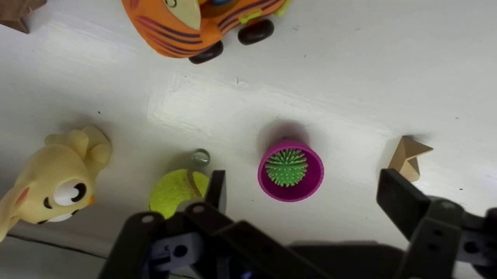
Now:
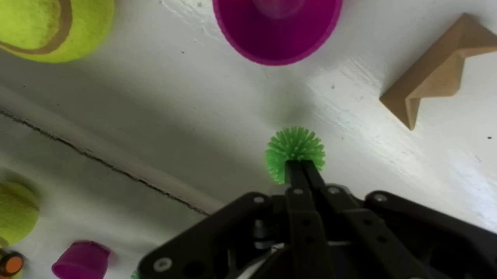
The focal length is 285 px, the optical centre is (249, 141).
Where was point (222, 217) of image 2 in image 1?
on the gripper
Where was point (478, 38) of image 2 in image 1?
[418, 147]
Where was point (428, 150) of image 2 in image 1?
hidden
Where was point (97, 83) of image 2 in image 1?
hidden
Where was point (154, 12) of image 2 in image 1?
[235, 184]
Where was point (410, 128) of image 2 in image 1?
hidden
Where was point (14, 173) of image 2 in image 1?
out of view
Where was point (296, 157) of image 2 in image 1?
moved
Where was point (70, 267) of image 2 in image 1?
out of view
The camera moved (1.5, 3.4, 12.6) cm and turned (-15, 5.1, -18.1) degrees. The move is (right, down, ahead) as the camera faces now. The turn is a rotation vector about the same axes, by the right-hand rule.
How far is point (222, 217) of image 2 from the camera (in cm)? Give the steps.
In image 1: it moves with the camera, so can't triangulate
Depth by eye ≈ 10.7 cm
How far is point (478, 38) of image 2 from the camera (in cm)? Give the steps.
In image 1: (418, 147)
Lens distortion: small
Corrected for the turn = (418, 147) rotated by (15, -5.1, 18.1) degrees = (388, 121)
Parallax in x = 388 - 478 = -90 px
Pixels from centre = 388 - 249 = 139 px
Depth = (focal length * move right - pixels from centre * move ahead) / parallax = (285 * 1.5 - 139 * 12.6) / (-90) = (427.5 - 1751.4) / (-90) = -1323.9 / (-90) = 14.7 cm
